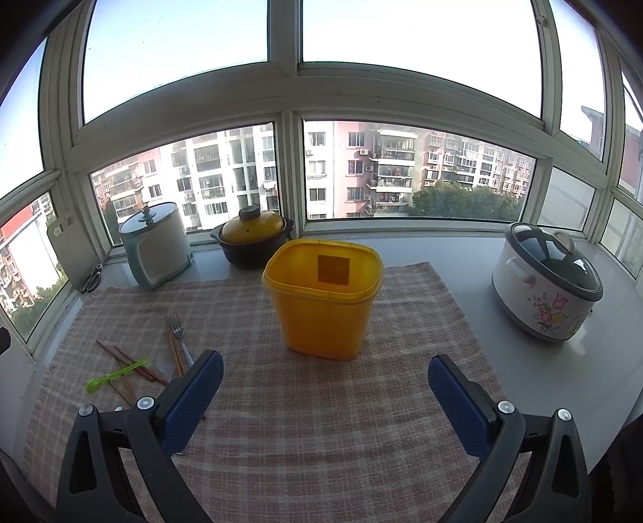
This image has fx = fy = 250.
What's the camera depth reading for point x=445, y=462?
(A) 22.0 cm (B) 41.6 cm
(A)
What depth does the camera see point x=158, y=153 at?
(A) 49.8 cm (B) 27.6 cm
(A)
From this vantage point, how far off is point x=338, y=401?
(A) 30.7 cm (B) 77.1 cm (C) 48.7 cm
(A)
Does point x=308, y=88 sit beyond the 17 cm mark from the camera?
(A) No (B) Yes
(B)
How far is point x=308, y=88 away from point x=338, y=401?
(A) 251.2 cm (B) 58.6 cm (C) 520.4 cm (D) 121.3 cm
(B)
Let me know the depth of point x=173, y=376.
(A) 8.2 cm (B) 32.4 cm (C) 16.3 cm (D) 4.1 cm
(B)
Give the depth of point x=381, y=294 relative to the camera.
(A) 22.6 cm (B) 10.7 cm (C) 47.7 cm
(C)
